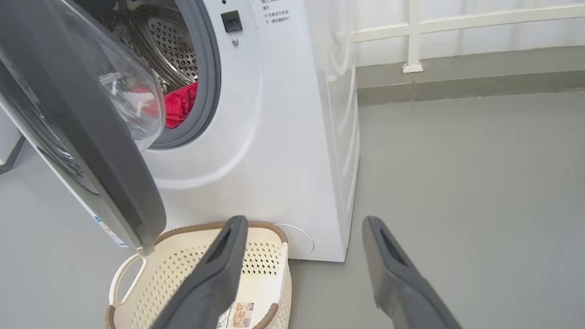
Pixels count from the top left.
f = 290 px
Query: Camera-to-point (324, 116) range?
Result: 408 mm
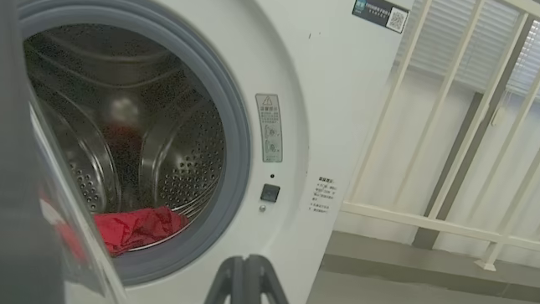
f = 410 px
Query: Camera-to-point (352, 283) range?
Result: 1466 mm
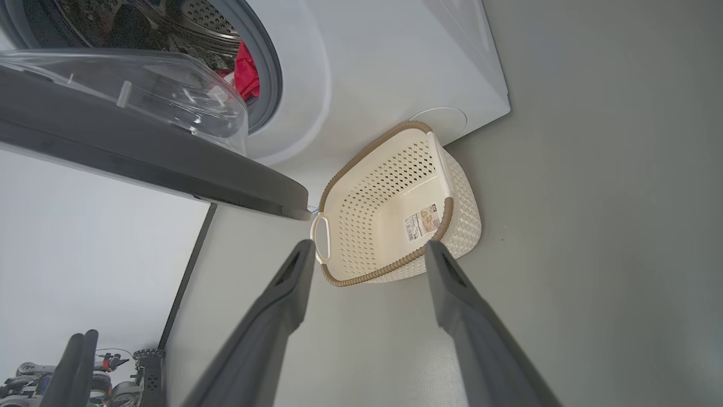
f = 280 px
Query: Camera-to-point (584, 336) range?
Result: 345 mm
